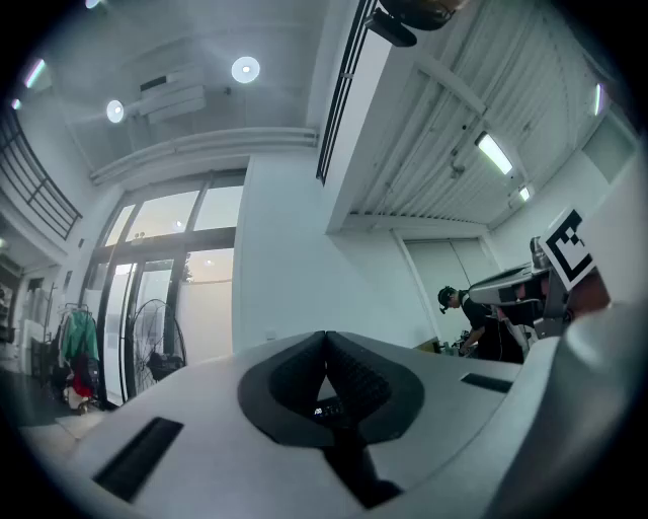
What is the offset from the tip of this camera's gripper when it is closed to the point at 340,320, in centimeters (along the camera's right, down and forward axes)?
(17.3, 63.5, 151.2)

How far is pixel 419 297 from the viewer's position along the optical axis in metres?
2.004

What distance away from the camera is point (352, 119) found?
104.3 cm

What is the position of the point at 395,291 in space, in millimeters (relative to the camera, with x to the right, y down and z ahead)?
(965, 447, 1956)

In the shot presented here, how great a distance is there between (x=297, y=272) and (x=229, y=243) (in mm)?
1215

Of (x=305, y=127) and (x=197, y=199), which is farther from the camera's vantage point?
(x=305, y=127)

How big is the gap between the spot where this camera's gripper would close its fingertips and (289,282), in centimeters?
164.9

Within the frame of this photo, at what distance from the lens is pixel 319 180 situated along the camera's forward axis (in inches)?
105.91

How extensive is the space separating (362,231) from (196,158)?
3.743 meters

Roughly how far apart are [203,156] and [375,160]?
3463mm

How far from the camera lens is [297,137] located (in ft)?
9.485

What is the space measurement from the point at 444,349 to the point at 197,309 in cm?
328.7

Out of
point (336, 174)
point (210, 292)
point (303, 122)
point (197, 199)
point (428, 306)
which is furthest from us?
point (303, 122)

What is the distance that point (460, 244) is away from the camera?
324.8 centimetres

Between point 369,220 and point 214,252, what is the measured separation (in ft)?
7.957

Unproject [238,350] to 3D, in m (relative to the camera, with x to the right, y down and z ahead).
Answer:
(-0.832, 0.889, 1.247)

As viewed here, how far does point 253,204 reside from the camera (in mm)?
2108

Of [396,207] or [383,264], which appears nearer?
[383,264]

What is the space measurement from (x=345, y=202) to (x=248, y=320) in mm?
1652

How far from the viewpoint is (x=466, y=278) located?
2.748 meters

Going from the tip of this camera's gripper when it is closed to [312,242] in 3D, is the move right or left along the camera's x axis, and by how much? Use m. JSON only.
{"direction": "left", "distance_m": 0.166}

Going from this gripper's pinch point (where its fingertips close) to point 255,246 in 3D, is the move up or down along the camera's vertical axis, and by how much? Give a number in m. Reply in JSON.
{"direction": "up", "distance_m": 0.200}

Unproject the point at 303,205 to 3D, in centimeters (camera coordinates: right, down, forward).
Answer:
(-32.7, -82.9, 229.7)

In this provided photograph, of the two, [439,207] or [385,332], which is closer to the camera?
[385,332]

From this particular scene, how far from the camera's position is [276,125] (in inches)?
108.50

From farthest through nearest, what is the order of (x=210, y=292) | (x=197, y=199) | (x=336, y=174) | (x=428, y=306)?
(x=197, y=199)
(x=428, y=306)
(x=210, y=292)
(x=336, y=174)

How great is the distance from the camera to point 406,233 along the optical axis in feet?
8.552
